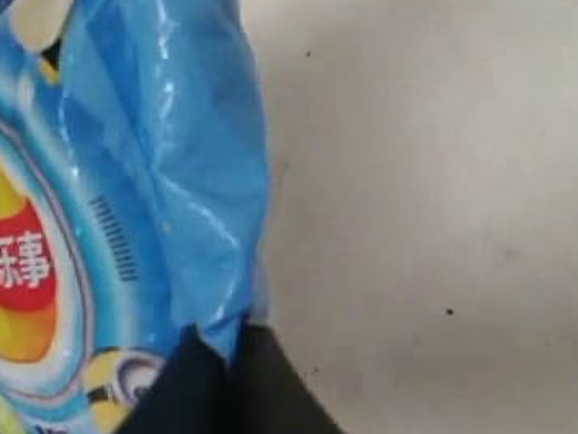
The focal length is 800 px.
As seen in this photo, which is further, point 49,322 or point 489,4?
point 489,4

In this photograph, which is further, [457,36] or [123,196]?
[457,36]

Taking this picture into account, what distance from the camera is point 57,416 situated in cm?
13.1

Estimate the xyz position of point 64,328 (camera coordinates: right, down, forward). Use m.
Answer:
(-0.035, 0.018, 0.125)

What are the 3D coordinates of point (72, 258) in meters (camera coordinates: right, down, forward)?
(-0.033, 0.006, 0.119)

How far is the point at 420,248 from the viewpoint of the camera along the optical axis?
0.208 m

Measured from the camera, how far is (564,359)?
0.199 m

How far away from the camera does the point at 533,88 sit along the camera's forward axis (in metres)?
0.202

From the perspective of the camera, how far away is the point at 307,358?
21.6 centimetres

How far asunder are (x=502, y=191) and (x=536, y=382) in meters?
0.046

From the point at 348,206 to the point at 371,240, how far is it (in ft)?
0.035

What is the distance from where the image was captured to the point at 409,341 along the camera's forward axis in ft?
0.684

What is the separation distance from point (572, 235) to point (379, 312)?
0.049 m

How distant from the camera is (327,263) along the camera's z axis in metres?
0.215

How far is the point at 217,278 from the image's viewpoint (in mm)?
110

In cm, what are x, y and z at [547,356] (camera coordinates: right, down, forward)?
(6.0, 3.3, 19.9)

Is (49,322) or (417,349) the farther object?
(417,349)

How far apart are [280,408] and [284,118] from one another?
137 millimetres

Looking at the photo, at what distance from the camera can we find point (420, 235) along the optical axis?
0.684 feet

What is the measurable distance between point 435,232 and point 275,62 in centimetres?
6.3
